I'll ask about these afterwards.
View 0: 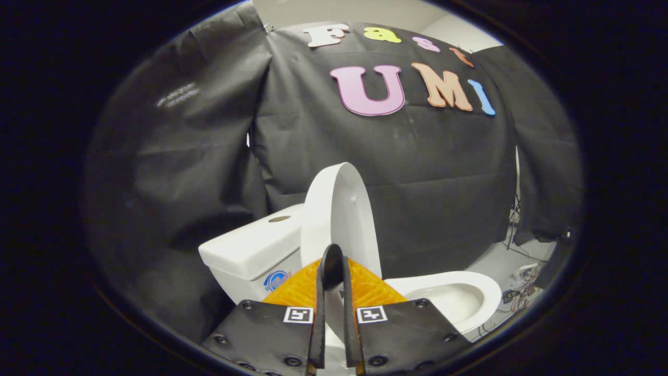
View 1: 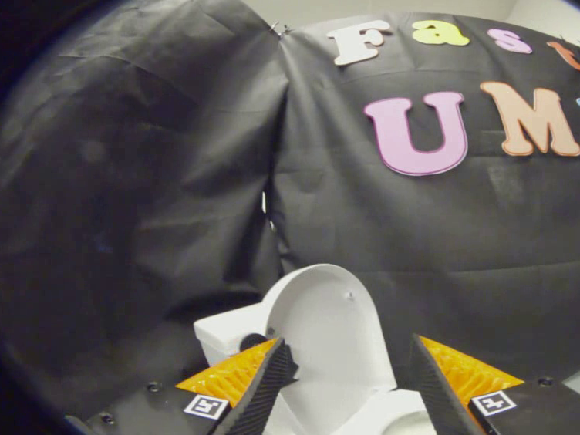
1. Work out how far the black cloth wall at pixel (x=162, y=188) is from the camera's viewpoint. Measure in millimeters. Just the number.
528
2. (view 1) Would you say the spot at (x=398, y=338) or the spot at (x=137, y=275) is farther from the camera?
spot at (x=398, y=338)
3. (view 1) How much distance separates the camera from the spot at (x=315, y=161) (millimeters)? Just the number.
798
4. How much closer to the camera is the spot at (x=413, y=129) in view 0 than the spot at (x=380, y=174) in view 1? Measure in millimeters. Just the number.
94
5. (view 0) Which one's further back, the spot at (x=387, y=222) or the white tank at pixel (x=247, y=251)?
spot at (x=387, y=222)
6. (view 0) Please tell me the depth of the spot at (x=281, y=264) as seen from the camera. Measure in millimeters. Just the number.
190
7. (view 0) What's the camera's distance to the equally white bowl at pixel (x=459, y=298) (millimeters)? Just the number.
292
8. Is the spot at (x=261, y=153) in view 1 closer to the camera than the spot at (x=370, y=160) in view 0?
No
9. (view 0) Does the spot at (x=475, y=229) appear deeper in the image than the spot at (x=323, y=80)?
Yes
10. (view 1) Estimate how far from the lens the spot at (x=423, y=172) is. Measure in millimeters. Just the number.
636
